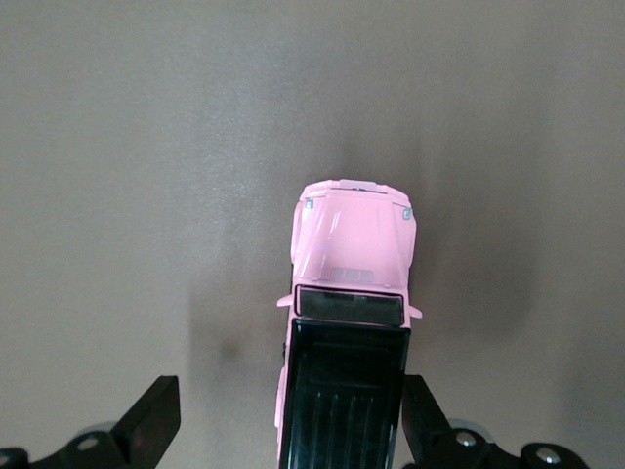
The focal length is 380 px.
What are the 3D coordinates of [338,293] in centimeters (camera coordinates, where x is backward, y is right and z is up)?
(-14.3, 0.9, -2.1)

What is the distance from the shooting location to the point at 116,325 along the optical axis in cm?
18.4

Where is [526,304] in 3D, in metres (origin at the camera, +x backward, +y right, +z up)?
(-0.180, 0.101, -0.031)

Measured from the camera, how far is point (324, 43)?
0.168m

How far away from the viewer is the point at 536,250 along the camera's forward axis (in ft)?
0.582

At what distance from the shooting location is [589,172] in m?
0.173

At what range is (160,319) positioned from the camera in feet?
0.600

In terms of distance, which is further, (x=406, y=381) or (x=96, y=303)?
(x=96, y=303)

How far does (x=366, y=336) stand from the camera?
13.3 centimetres

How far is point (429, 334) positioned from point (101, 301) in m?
0.160

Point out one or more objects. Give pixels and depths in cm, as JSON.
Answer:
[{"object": "pink jeep toy", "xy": [346, 331], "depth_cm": 13.2}]

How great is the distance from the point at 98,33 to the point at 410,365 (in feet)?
0.694

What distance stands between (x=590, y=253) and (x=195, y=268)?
0.613 ft

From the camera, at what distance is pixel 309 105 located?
0.561 ft

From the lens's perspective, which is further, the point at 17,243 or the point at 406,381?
the point at 17,243

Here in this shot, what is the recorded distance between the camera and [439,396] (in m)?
0.186

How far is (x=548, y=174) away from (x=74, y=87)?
0.724 ft
